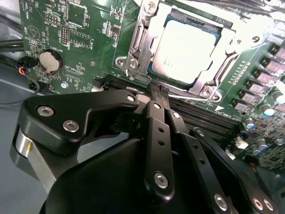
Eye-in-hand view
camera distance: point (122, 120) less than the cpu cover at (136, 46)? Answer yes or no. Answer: Yes
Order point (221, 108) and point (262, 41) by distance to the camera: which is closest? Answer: Point (262, 41)
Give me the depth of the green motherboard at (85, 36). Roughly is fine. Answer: 15 cm
